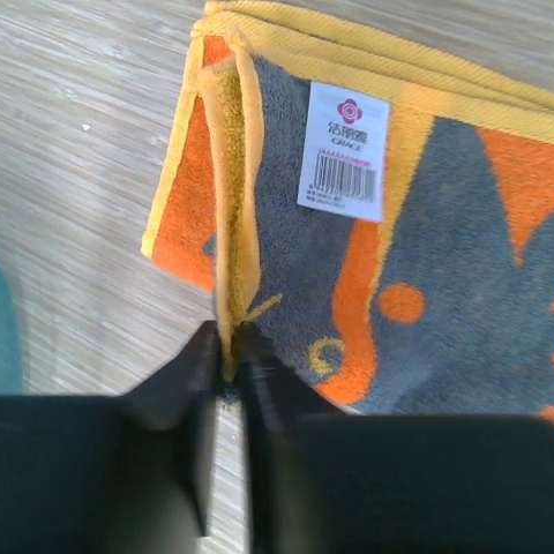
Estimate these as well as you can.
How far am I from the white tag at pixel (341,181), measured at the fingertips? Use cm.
Approx. 7.1 cm
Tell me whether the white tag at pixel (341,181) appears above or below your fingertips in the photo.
Above
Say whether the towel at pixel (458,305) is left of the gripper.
No
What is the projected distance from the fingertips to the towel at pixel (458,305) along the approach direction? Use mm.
Approx. 24 mm
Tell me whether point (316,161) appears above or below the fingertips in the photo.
Above
